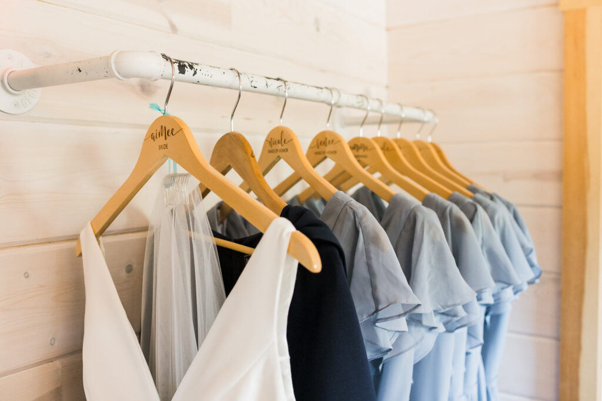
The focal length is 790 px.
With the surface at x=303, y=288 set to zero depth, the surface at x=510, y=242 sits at 14.5 in.
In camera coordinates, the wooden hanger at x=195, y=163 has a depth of 42.8 in.
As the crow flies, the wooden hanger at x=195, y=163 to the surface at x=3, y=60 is 12.1 in.
